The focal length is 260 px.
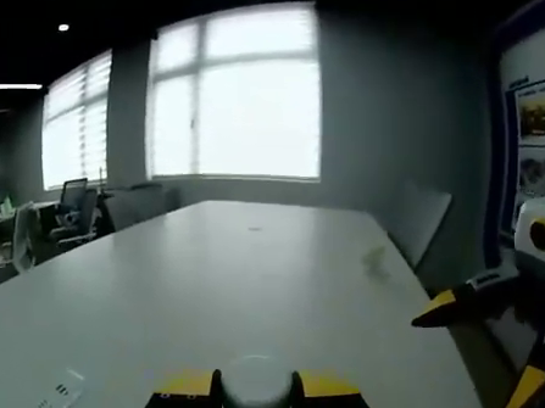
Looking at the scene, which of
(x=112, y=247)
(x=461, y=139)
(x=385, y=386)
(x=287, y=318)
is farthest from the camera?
(x=461, y=139)

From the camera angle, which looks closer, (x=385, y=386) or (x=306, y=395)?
(x=306, y=395)

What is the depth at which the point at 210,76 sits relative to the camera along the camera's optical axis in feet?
7.044

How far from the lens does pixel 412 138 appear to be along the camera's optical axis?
5.801ft

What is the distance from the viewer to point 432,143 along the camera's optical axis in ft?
5.671

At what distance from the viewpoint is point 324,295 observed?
502mm

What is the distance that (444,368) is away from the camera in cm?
26.8

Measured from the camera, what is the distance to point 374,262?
664 millimetres

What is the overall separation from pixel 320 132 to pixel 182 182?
1323mm

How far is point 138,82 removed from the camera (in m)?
2.309

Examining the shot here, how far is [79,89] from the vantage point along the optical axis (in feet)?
8.755

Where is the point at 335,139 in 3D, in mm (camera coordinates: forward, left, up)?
(1932, -484, 510)

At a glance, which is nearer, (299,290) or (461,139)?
(299,290)

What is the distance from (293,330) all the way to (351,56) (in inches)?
82.07

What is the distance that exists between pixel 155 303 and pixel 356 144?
1.804 metres

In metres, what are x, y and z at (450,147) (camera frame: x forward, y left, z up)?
(1.690, -1.405, 0.511)

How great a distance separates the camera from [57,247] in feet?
5.404

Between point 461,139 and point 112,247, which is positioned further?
point 461,139

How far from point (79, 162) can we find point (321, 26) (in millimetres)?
3319

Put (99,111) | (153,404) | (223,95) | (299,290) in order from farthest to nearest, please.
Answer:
1. (99,111)
2. (223,95)
3. (299,290)
4. (153,404)

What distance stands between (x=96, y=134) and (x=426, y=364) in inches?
142.59

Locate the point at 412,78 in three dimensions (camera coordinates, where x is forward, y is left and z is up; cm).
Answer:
(169.1, -110.0, 105.8)

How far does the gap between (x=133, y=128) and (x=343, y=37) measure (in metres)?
2.192
